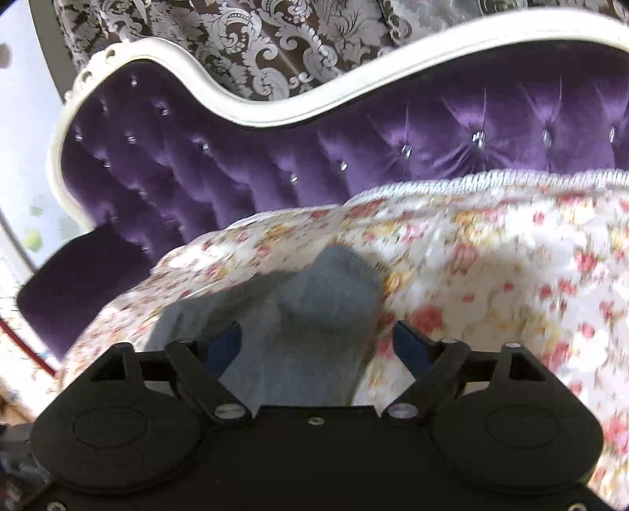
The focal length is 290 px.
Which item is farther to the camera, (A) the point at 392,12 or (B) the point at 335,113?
(B) the point at 335,113

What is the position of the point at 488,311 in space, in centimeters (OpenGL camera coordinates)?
(11.0, -3.3, -16.5)

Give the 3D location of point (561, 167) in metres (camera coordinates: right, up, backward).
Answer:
(0.267, 0.102, -0.228)

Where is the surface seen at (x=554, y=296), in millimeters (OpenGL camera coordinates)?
(158, -25, -149)

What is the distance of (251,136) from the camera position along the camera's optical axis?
1.440 feet

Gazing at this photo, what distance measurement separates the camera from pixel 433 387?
0.066 meters

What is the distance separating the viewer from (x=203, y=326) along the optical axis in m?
0.214

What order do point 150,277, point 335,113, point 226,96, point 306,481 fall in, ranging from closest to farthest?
point 306,481, point 335,113, point 226,96, point 150,277

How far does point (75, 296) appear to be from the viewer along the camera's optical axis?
445 millimetres

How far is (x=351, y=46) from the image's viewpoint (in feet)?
1.019

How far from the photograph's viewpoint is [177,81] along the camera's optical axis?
1.396ft

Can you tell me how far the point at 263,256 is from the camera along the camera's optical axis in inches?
13.78

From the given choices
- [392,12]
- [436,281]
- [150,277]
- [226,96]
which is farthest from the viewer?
[150,277]

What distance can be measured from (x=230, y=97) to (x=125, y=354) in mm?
487

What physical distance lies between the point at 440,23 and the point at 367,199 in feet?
0.821

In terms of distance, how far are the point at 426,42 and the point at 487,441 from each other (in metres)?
0.370

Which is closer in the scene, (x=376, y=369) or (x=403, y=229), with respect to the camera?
(x=376, y=369)

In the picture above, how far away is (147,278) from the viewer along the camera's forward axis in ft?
1.689

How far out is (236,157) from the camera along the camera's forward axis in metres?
0.458

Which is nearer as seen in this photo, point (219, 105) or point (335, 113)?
point (335, 113)

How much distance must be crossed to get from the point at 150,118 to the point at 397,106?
0.448m

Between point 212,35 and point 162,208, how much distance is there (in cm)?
35.2

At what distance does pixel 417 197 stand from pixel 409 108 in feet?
0.347
